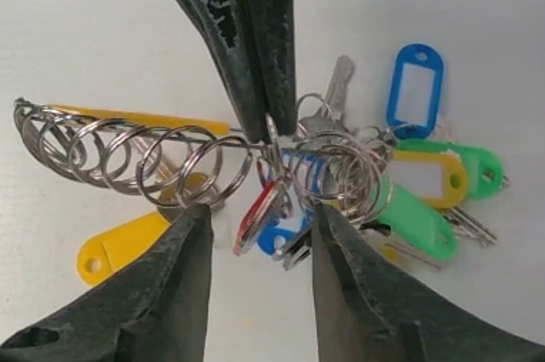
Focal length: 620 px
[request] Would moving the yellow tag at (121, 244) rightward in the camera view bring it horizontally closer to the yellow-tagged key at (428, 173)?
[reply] Yes
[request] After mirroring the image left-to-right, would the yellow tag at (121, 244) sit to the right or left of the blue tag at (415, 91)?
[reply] Right
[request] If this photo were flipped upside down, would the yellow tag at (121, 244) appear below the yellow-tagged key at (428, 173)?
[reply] No
